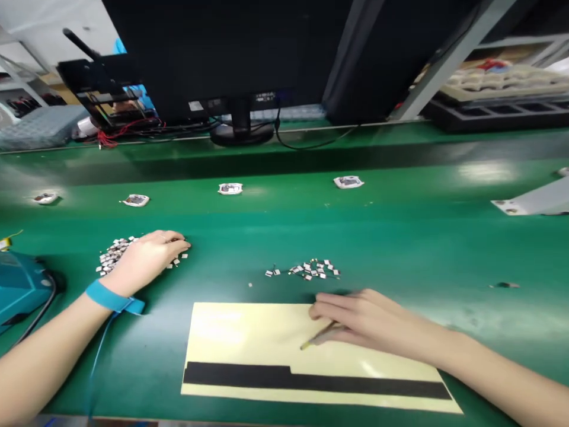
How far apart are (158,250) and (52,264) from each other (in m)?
0.23

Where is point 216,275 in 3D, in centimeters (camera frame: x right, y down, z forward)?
(-10.2, 12.6, 25.9)

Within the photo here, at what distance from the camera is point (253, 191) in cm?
41.0

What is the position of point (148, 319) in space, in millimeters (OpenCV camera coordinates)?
(-179, 190, 203)

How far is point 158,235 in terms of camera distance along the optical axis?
0.23 meters

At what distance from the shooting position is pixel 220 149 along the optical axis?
631mm

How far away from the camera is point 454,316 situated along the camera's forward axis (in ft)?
0.94

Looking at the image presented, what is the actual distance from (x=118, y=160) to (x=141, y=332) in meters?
0.76

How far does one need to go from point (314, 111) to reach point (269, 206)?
1.670 ft

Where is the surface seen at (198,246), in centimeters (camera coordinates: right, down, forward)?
(-14.3, 7.4, 28.3)

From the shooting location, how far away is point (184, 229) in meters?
0.30

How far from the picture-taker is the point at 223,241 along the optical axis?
295mm

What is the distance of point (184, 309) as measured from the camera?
0.721 feet

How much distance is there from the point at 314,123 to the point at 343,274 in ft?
1.96

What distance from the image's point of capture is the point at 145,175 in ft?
2.14

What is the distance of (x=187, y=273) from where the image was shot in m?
0.25

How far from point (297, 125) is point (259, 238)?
534 millimetres
